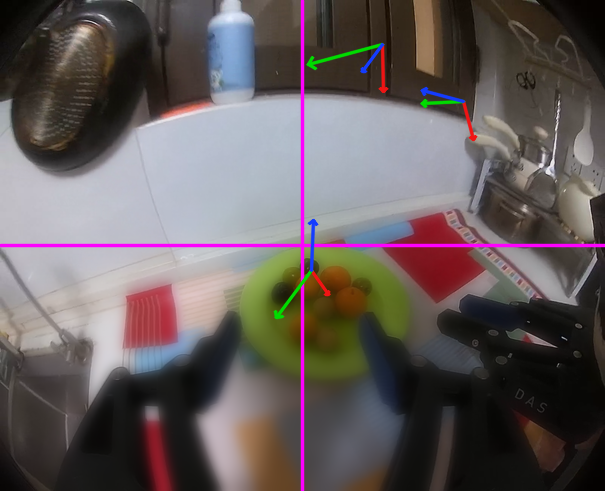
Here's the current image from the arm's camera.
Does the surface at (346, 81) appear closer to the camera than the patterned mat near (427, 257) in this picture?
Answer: yes
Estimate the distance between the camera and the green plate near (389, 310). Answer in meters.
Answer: 0.281
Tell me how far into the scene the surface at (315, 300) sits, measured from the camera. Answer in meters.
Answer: 0.310
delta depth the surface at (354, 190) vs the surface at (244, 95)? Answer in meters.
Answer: 0.138
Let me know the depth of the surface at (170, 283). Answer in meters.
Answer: 0.316
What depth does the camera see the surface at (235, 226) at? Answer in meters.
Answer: 0.329
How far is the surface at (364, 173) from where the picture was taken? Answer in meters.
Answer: 0.358
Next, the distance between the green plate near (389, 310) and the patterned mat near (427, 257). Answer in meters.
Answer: 0.164
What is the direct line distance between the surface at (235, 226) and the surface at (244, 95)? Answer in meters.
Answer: 0.185
